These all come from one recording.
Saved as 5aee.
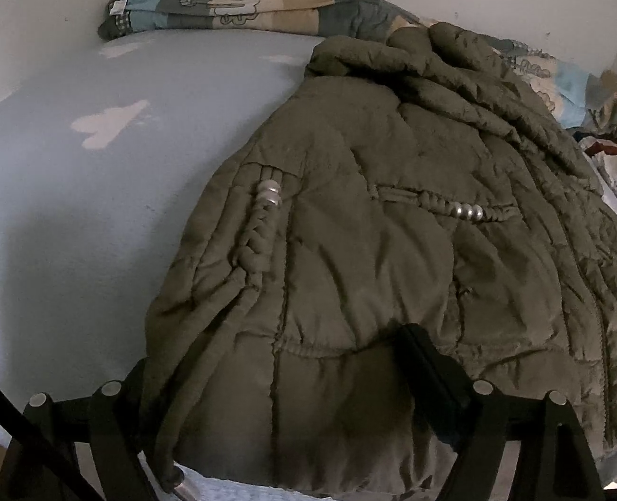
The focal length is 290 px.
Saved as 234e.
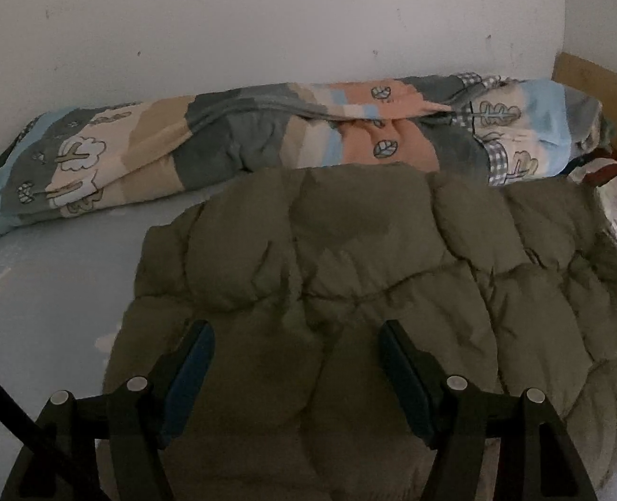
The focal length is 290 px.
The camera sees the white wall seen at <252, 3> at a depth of 60.0cm.
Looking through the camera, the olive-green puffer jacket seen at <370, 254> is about 18.4cm away.
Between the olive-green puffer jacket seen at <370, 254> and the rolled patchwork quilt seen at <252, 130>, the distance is 33.9cm.
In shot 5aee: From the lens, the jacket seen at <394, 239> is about 13.7cm away.
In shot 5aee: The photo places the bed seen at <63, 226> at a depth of 14.8cm.
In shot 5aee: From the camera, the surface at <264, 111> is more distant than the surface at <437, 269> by 13.6cm.
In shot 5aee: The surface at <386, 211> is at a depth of 15.1cm.
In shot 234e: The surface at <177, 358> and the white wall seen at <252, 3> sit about 91.3cm from each other.
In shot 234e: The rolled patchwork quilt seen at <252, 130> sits 43.2cm from the camera.
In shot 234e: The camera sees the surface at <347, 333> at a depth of 17.0cm.
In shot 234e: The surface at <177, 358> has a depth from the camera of 8.3cm.
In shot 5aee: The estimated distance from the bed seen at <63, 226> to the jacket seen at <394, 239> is 21.1cm.
